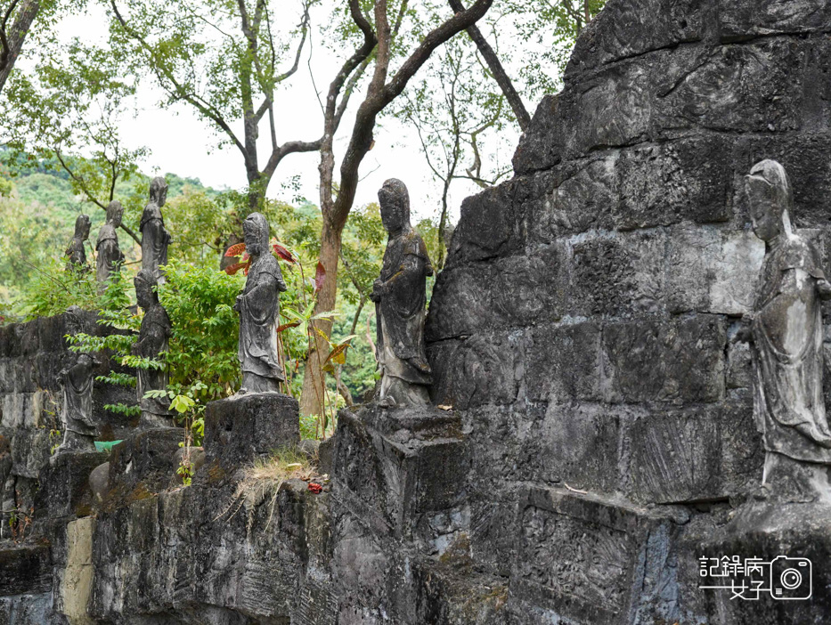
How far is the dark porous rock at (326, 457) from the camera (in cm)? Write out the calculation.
Edge pixels: (332, 435), (327, 473)
Actual span ≈ 29.8 cm
Apparent span = √((332 - 327)² + (473 - 435)²) = 38 px
Focal length ≈ 960 px
Distance = focal length × actual span / apparent span = 960 × 29.8 / 38 = 752.8 cm
